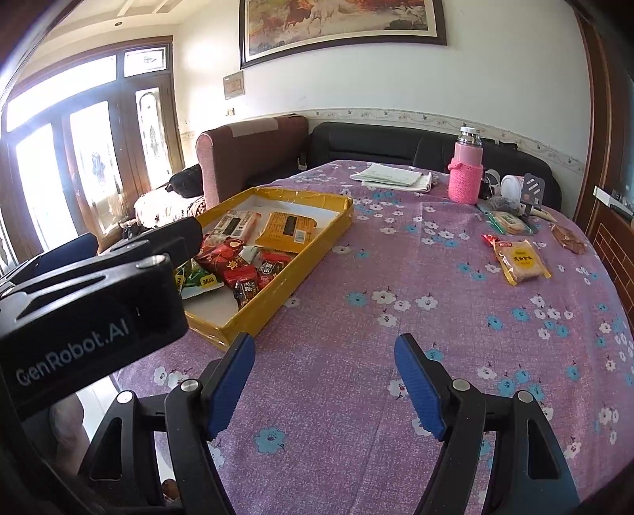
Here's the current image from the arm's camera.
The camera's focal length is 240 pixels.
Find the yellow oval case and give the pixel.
This image doesn't seem to have a yellow oval case in it.
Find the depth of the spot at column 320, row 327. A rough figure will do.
235mm
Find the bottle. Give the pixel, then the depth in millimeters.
column 466, row 170, 438mm
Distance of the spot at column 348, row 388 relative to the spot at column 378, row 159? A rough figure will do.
1602mm
